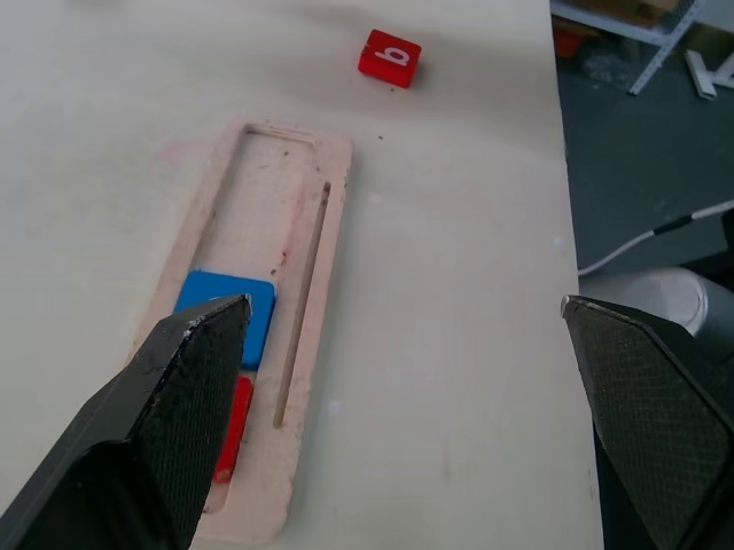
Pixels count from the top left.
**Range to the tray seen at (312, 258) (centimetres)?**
18.4

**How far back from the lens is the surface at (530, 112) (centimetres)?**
26.1

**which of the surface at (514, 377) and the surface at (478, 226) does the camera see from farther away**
surface at (478, 226)

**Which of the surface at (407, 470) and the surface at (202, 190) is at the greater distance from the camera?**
surface at (202, 190)

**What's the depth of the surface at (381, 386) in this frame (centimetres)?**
16.3

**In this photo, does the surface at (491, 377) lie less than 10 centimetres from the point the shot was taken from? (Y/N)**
N

